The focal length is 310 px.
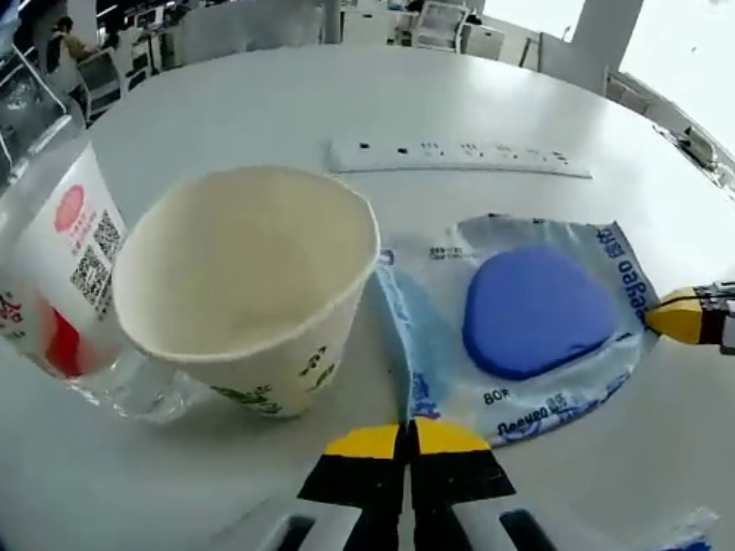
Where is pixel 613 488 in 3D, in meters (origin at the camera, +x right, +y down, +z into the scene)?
(0.123, 0.111, 0.092)

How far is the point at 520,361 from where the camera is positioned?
13.5 cm

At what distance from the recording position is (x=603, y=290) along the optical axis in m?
0.163

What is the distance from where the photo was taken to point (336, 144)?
259mm

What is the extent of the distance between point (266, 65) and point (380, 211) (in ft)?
1.571

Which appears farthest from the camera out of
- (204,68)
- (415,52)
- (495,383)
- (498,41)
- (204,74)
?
(498,41)

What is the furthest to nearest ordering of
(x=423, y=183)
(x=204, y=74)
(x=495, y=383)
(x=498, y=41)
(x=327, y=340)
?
(x=498, y=41) → (x=204, y=74) → (x=423, y=183) → (x=495, y=383) → (x=327, y=340)

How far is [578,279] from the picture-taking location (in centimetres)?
16.7

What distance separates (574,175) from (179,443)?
40.1 cm

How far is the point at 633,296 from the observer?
0.159 metres

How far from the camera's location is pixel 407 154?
25.4 centimetres

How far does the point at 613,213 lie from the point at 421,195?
0.693ft

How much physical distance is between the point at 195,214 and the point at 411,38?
3190 mm

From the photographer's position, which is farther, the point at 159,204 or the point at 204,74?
the point at 204,74

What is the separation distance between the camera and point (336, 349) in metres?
0.089

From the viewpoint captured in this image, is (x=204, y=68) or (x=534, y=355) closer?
(x=534, y=355)

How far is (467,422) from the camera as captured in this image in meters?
0.120

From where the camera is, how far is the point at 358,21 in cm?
207.4

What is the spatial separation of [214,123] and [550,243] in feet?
1.159

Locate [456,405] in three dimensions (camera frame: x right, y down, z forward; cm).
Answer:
(3.9, 5.8, 12.5)

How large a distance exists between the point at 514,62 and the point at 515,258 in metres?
3.734

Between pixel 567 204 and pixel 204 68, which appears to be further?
pixel 204 68

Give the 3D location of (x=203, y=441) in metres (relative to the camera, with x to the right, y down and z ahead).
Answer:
(-0.075, 0.071, 0.109)
